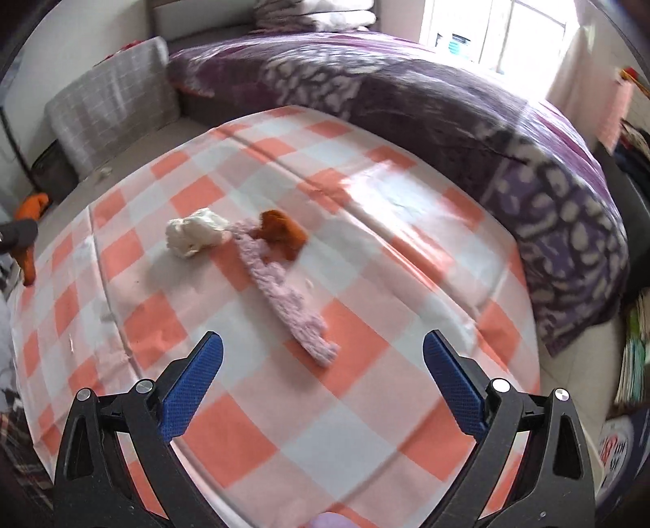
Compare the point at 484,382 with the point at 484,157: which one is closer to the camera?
point at 484,382
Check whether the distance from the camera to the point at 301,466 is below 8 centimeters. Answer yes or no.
No
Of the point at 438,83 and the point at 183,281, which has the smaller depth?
point at 183,281
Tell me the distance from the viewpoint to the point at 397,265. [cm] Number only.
21
